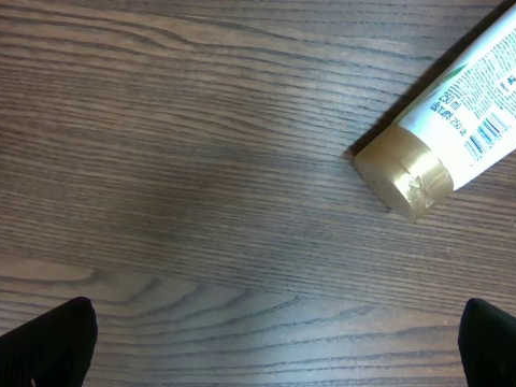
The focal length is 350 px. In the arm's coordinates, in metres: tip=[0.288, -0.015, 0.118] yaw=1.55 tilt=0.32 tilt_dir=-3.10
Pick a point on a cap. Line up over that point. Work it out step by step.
Cap: at (401, 168)
Where the gripper would land: (275, 220)
Error right in the image: about 0.062 m
Error up in the image: about 0.037 m
Image right, in the arm's axes = (cos(yaw), sin(yaw)) = (cos(1.55), sin(1.55)) = (0.021, 1.000)
Image up, in the arm's axes = (-sin(yaw), cos(yaw)) = (-1.000, 0.021)
Move = error right * image right + error up * image up = 0.062 * (0.021, 1.000) + 0.037 * (-1.000, 0.021) = (-0.036, 0.063) m
Goal = tip + move = (0.288, -0.015) + (-0.036, 0.063) = (0.252, 0.048) m
Length of the move = sqrt((-0.036)^2 + 0.063^2) = 0.073 m
Lined up already (within 0.02 m)? 0.073 >= 0.02, so no
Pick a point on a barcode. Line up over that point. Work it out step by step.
Barcode: at (484, 139)
Where the gripper would land: (275, 220)
Error right in the image: about 0.102 m
Error up in the image: about 0.052 m
Image right, in the arm's axes = (cos(yaw), sin(yaw)) = (cos(1.55), sin(1.55)) = (0.021, 1.000)
Image up, in the arm's axes = (-sin(yaw), cos(yaw)) = (-1.000, 0.021)
Move = error right * image right + error up * image up = 0.102 * (0.021, 1.000) + 0.052 * (-1.000, 0.021) = (-0.050, 0.103) m
Goal = tip + move = (0.288, -0.015) + (-0.050, 0.103) = (0.238, 0.088) m
Length of the move = sqrt((-0.050)^2 + 0.103^2) = 0.114 m
Lined up already (within 0.02 m)? 0.114 >= 0.02, so no
